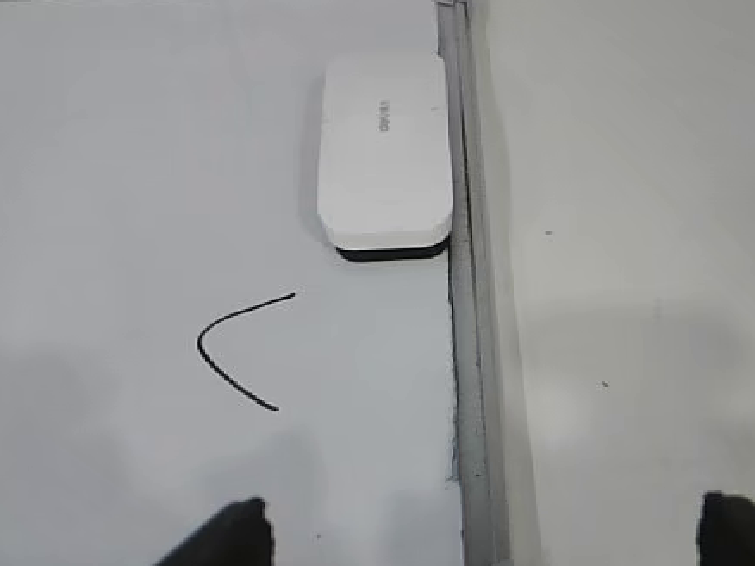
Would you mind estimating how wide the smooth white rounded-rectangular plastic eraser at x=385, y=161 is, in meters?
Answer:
0.061m
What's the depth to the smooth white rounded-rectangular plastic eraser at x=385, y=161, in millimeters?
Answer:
394mm
